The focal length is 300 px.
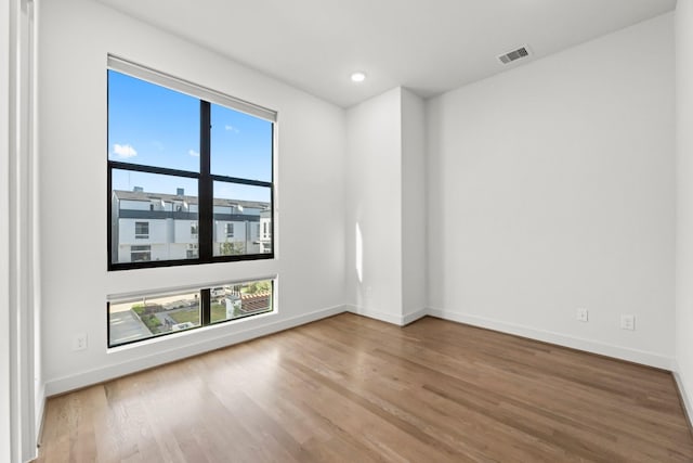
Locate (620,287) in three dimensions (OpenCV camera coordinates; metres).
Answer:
(2.38, 0.49, 2.60)

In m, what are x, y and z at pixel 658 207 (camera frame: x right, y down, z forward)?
(2.54, -0.19, 2.44)

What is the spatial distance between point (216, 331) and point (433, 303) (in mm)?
2590

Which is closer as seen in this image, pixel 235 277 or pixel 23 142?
pixel 23 142

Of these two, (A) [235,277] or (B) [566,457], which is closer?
(B) [566,457]

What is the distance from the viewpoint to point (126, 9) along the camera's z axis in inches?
92.7

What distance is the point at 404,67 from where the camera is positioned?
3215 millimetres

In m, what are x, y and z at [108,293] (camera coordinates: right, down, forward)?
(-1.82, 0.47, 2.30)

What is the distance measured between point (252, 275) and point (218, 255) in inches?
16.7

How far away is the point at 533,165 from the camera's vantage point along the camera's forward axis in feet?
10.1

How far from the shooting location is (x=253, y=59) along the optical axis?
120 inches

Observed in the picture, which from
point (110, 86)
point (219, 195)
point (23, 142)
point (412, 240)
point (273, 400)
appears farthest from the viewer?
point (412, 240)

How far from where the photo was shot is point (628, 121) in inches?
101

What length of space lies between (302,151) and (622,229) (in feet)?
10.7

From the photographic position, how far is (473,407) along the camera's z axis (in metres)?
1.94

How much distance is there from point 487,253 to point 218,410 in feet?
9.85

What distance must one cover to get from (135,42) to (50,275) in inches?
75.1

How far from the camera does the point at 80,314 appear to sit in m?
2.18

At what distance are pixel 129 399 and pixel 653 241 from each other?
415 cm

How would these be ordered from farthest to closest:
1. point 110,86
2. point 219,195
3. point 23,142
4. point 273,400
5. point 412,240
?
point 412,240
point 219,195
point 110,86
point 273,400
point 23,142

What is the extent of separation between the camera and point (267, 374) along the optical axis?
239 cm

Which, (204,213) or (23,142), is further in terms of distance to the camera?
(204,213)

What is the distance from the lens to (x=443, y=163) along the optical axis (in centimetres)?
381
